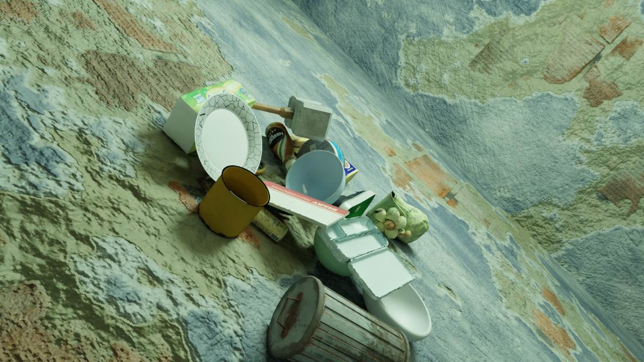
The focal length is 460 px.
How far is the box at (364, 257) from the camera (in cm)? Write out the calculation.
Edge pixels: (332, 223), (391, 291)
Real size ≈ 18.7 cm
Apparent size = √((391 - 332)² + (291 - 223)²) = 90 px
Distance = focal length · real size / apparent size = 460 · 18.7 / 90 = 95.6 cm
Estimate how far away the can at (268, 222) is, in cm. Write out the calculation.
Edge pixels: (257, 214), (284, 236)
Real size ≈ 7.1 cm
Apparent size = √((284 - 257)² + (236 - 214)²) = 35 px
Distance = focal length · real size / apparent size = 460 · 7.1 / 35 = 93.3 cm
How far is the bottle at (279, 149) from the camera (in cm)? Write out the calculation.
Edge pixels: (269, 123), (291, 166)
Real size ≈ 12.5 cm
Apparent size = √((291 - 269)² + (166 - 123)²) = 48 px
Distance = focal length · real size / apparent size = 460 · 12.5 / 48 = 119.8 cm
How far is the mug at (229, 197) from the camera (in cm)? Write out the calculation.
Edge pixels: (255, 175), (209, 229)
Real size ≈ 13.2 cm
Apparent size = √((255 - 209)² + (229 - 175)²) = 71 px
Distance = focal length · real size / apparent size = 460 · 13.2 / 71 = 85.5 cm
